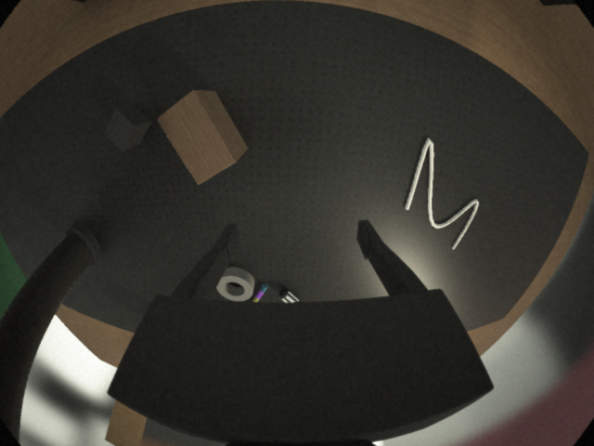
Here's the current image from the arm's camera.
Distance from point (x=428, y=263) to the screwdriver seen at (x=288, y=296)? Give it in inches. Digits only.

9.4

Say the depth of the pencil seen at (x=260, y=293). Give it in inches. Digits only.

13.0

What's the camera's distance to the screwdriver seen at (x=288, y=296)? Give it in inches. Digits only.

12.8

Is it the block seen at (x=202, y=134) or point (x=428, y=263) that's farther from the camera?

point (x=428, y=263)

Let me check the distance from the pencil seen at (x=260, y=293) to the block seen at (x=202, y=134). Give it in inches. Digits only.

9.9

